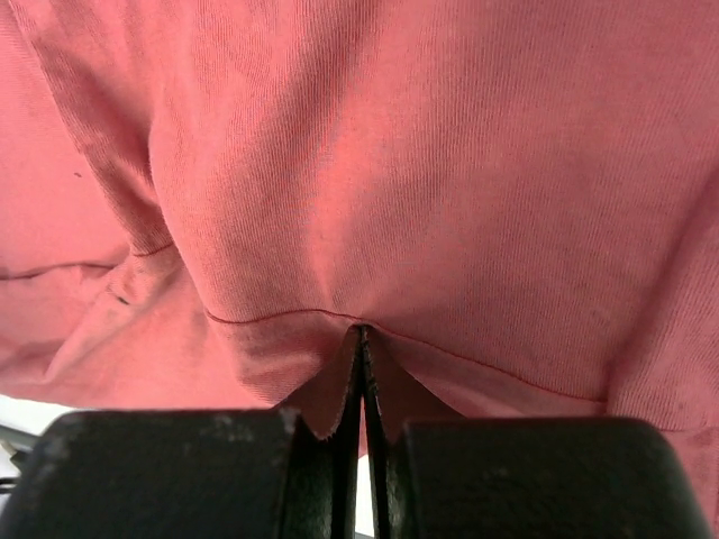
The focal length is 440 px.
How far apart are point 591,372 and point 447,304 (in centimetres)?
4.2

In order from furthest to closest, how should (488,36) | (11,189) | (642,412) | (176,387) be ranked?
1. (176,387)
2. (11,189)
3. (642,412)
4. (488,36)

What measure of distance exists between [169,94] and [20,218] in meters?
0.10

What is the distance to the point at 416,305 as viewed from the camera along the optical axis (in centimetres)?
12.6

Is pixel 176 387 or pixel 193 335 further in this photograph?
pixel 176 387

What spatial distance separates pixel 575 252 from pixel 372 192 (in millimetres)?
51

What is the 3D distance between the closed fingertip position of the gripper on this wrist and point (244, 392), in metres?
0.07

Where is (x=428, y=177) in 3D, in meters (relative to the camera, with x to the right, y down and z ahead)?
(0.014, -0.023, 0.104)

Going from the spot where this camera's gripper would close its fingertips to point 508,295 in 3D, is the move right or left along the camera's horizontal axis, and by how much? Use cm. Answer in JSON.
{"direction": "right", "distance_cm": 3.8}

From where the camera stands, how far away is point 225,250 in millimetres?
130

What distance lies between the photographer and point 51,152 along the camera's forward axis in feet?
0.48

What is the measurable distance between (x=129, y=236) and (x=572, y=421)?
149 millimetres

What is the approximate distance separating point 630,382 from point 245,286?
110 millimetres

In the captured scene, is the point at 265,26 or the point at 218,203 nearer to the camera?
the point at 265,26

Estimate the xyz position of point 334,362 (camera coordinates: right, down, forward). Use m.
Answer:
(-0.009, 0.022, 0.113)

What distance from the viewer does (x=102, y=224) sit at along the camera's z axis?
0.16m

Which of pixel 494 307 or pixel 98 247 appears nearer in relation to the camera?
pixel 494 307

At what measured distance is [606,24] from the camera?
0.08 metres

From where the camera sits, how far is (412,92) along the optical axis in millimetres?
95

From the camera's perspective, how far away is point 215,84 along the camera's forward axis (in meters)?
0.11

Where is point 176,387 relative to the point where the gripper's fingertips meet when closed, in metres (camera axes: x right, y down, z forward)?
(-0.085, 0.033, 0.050)

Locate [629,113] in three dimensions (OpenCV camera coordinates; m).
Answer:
(0.052, -0.032, 0.087)

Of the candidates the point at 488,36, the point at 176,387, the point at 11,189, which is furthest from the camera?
the point at 176,387

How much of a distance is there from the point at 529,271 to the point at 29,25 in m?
0.14

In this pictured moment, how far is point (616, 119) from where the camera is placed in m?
0.09

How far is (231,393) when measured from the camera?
0.19 meters

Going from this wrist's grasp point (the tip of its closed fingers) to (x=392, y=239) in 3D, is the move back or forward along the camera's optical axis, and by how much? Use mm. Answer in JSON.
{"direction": "back", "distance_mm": 33}
